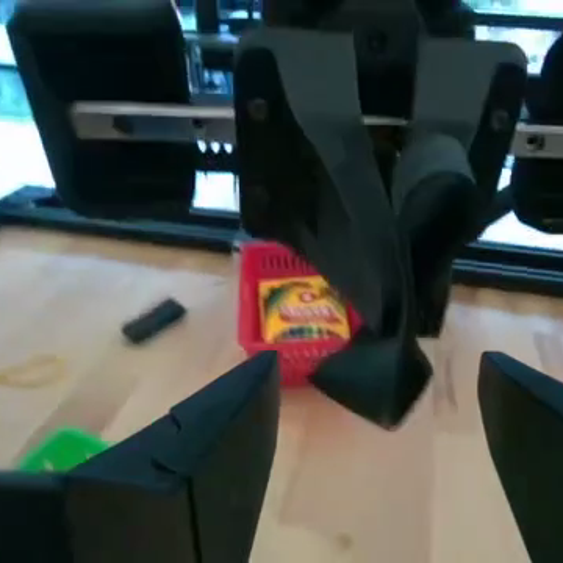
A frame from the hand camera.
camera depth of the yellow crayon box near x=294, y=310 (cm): 46
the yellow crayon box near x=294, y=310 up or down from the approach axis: down
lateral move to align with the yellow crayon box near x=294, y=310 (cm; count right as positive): -4
